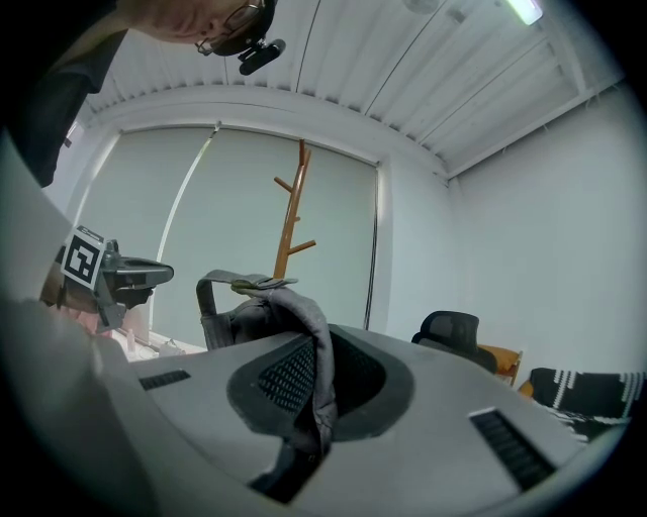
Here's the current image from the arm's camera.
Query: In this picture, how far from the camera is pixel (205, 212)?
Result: ~1.06 m
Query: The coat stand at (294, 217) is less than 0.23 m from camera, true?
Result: no
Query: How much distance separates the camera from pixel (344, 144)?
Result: ~1.48 m
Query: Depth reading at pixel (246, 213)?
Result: ~1.16 m
